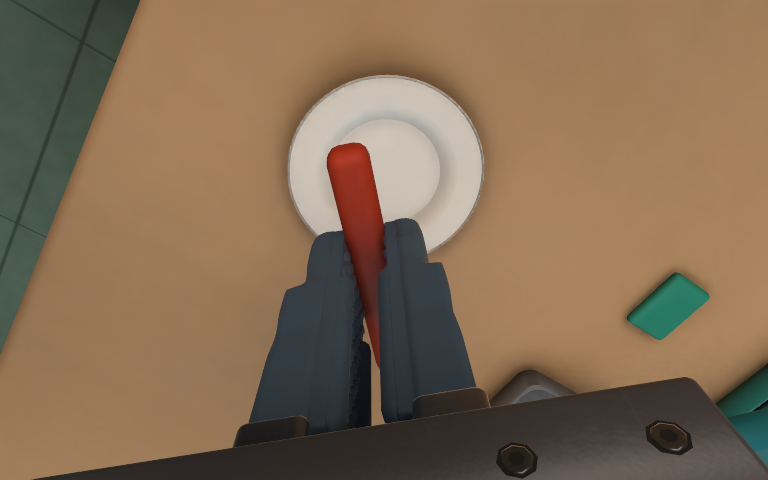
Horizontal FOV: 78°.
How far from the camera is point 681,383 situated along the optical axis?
6.2 centimetres

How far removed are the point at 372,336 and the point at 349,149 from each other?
62mm

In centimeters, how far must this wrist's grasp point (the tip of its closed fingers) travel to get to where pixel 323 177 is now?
9.4

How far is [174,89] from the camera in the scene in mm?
222

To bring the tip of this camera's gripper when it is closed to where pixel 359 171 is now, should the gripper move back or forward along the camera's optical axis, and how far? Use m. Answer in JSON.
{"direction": "back", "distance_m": 0.024}

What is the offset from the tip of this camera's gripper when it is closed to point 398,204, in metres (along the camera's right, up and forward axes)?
(0.011, 0.026, 0.093)

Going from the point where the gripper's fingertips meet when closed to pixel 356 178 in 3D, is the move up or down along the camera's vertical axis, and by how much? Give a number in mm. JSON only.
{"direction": "up", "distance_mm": 24}

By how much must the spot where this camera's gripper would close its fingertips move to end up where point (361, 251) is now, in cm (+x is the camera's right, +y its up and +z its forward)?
(-0.3, 0.4, -1.3)

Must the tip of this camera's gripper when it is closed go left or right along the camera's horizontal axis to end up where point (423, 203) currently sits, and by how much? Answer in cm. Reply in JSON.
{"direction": "right", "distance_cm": 2.4}

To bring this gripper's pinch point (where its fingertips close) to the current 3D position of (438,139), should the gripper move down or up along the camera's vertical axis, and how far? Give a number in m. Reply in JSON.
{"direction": "up", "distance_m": 0.055}

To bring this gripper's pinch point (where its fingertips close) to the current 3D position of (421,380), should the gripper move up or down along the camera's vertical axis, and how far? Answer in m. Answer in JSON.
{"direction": "down", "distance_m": 0.017}

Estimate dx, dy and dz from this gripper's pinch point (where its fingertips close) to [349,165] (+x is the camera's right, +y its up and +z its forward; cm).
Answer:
(-0.6, 2.7, -2.5)

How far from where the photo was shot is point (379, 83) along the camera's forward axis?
0.213 m

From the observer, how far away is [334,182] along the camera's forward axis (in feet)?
0.431

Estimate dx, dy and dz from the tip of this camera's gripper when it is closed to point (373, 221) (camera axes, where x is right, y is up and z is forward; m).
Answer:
(0.000, 0.013, -0.017)

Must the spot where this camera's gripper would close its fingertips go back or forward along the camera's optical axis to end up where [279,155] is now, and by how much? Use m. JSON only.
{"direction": "forward", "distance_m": 0.085}

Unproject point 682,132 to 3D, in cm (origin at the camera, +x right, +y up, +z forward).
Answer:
(14.9, 5.4, 23.8)

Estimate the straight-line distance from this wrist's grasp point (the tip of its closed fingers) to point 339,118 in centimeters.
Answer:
9.3
